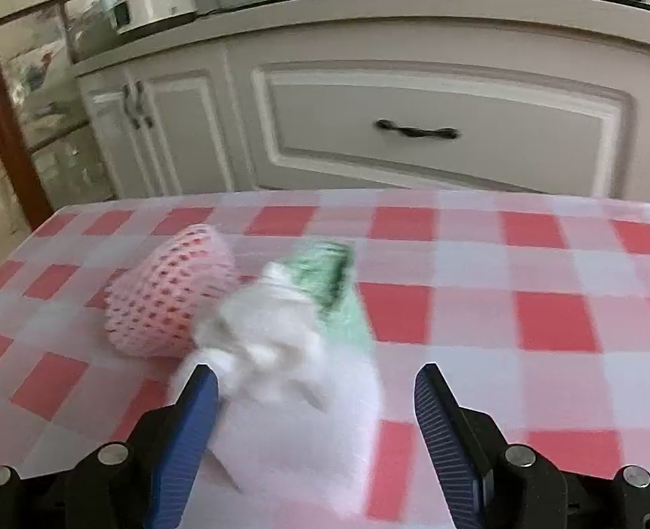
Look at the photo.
further back: the crumpled white tissue seen at x=276, y=343 or the surface at x=590, y=410: the surface at x=590, y=410
the green printed wrapper seen at x=336, y=271 z distance from camera: 20.2 centimeters
the surface at x=567, y=34 depth (from camera): 36.9 centimeters
